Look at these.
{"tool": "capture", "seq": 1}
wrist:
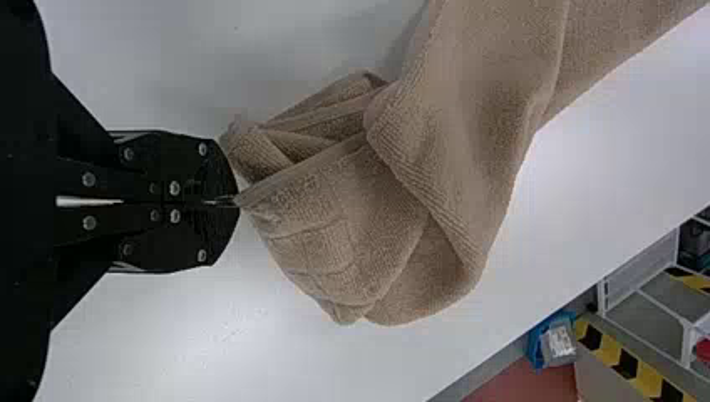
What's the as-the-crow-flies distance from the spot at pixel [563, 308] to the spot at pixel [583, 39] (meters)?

2.04 metres

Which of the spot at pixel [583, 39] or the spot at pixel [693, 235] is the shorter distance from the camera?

the spot at pixel [583, 39]

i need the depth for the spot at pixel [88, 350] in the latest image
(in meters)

0.26 metres

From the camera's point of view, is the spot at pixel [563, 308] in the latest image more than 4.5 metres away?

nope

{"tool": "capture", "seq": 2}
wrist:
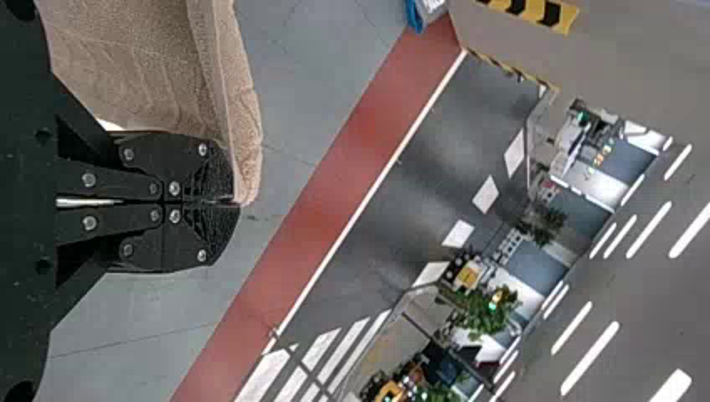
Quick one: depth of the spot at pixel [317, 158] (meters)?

2.21 metres

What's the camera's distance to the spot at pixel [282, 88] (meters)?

1.69 metres

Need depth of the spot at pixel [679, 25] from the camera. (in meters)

1.57 metres

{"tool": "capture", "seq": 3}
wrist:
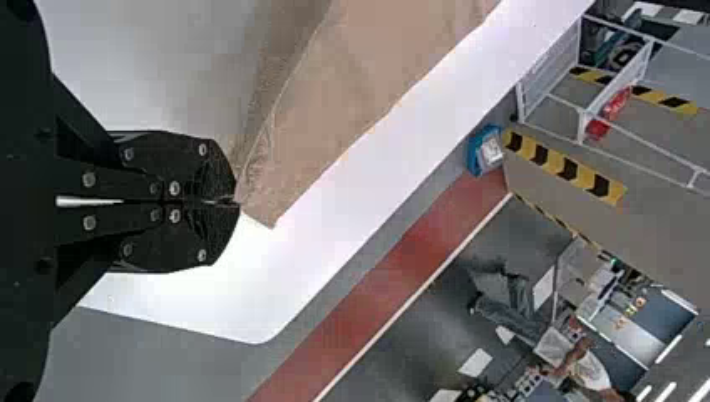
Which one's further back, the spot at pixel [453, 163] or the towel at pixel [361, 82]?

the spot at pixel [453, 163]

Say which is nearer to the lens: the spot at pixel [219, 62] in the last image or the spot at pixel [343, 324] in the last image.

the spot at pixel [219, 62] in the last image

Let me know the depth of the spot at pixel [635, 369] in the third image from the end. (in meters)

1.74 metres

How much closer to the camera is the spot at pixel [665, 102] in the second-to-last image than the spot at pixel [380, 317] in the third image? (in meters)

1.00 metres

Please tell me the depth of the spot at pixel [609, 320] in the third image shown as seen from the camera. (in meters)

11.20 metres

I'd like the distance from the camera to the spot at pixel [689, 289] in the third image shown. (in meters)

2.11 metres

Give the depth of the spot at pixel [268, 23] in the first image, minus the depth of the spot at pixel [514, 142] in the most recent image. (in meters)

-2.15 metres

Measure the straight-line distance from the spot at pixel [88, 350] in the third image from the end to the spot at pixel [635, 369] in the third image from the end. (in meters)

2.24 metres

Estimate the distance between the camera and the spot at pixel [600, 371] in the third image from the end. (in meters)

1.94 metres

